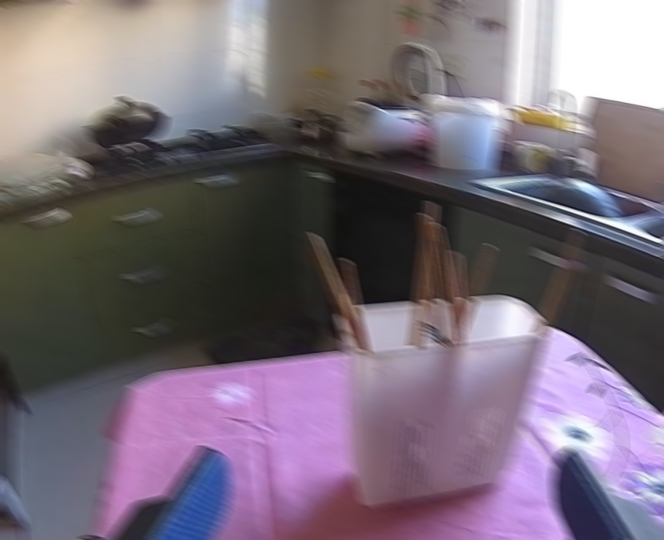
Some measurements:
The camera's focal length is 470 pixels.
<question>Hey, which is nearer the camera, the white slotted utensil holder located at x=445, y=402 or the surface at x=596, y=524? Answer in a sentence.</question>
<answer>For the white slotted utensil holder located at x=445, y=402 versus the surface at x=596, y=524, closer to the camera is the surface at x=596, y=524.</answer>
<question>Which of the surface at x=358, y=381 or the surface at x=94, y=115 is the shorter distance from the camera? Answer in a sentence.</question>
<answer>In the comparison between the surface at x=358, y=381 and the surface at x=94, y=115, the closer to the camera is the surface at x=358, y=381.</answer>
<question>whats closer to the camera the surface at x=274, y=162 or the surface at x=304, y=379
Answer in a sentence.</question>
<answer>Of the surface at x=274, y=162 and the surface at x=304, y=379, nearest the camera position is the surface at x=304, y=379.</answer>
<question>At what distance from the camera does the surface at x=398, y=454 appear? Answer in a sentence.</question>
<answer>The surface at x=398, y=454 has a depth from the camera of 32.5 cm.</answer>
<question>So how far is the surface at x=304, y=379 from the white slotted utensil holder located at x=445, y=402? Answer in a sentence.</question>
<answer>As the crow flies, the surface at x=304, y=379 to the white slotted utensil holder located at x=445, y=402 is 24.8 cm.</answer>
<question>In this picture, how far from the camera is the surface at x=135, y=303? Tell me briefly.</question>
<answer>The surface at x=135, y=303 sits 167.4 cm from the camera.</answer>
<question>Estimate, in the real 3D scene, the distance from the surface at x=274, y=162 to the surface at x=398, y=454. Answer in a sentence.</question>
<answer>The straight-line distance between the surface at x=274, y=162 and the surface at x=398, y=454 is 158.8 cm.</answer>
